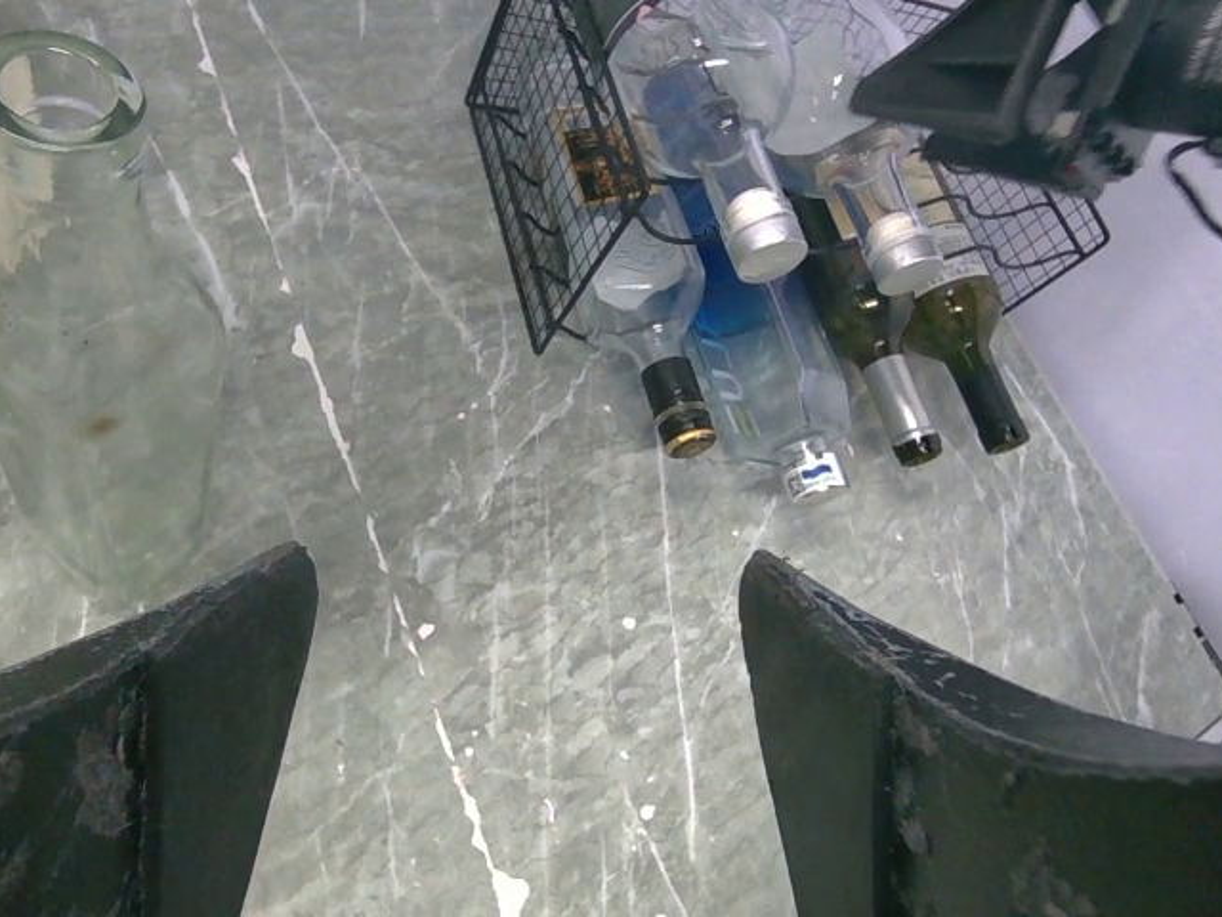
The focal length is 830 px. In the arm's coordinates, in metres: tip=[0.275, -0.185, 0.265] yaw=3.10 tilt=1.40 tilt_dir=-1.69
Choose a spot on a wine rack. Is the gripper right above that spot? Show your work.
Wine rack: at (541, 71)
Where the gripper would land: (308, 761)
Offset right in the picture ~ 0.070 m
Offset up in the picture ~ 0.400 m
Picture right, in the arm's axes = (cos(yaw), sin(yaw)) = (cos(3.10), sin(3.10)) = (-0.999, 0.042)
Picture up, in the arm's axes = (-sin(yaw), cos(yaw)) = (-0.042, -0.999)
Move = offset right * picture right + offset up * picture up = 0.070 * (-0.999, 0.042) + 0.400 * (-0.042, -0.999) = (-0.087, -0.397) m
Target = tip + move = (0.275, -0.185) + (-0.087, -0.397) = (0.188, -0.582) m
Length of the move = sqrt((-0.087)**2 + (-0.397)**2) = 0.406 m
Lined up (within 0.02 m)? 0.406 >= 0.02, so no
